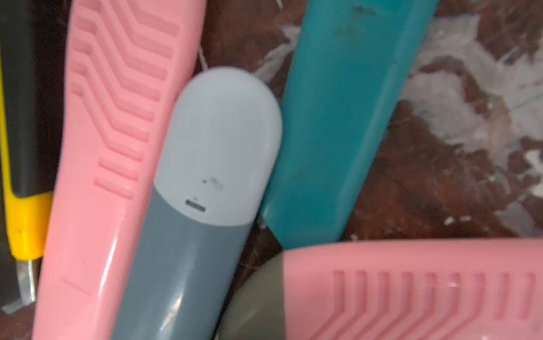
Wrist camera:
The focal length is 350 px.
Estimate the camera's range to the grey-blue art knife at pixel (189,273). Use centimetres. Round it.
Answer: Approximately 9cm.
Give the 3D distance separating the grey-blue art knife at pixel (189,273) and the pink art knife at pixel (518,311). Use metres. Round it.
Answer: Approximately 0.08m.
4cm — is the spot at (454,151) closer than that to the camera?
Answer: No.
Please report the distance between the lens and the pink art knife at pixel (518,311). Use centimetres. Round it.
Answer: Approximately 8cm.
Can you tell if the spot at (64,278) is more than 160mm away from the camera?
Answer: No.
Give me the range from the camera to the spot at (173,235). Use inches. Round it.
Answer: Approximately 4in.
